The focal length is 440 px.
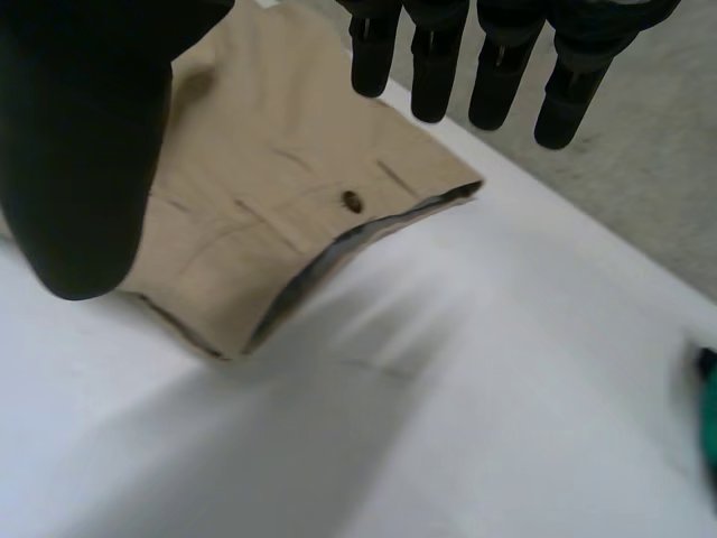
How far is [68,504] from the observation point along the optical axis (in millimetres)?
141

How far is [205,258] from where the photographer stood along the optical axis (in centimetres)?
23.4

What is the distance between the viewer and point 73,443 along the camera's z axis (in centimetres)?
15.5

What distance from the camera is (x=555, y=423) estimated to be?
10.42 inches

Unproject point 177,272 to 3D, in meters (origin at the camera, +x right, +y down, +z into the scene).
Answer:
(-0.089, 0.004, 0.221)

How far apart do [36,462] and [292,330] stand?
0.118 m

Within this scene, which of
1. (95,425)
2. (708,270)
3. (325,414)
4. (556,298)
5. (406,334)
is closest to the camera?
(95,425)

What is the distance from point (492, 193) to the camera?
50.7 cm

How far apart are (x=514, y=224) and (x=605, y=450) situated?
25.0 centimetres

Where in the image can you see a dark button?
(352, 201)

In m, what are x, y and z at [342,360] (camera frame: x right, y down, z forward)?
(-0.006, 0.050, 0.231)

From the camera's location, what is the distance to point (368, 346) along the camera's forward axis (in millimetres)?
246

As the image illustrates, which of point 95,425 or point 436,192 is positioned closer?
point 95,425

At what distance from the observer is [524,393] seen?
272mm

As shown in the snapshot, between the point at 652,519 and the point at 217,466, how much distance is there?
238 mm

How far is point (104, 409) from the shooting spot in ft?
0.547

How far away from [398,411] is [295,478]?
0.065 meters

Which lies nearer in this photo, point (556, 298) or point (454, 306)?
point (454, 306)
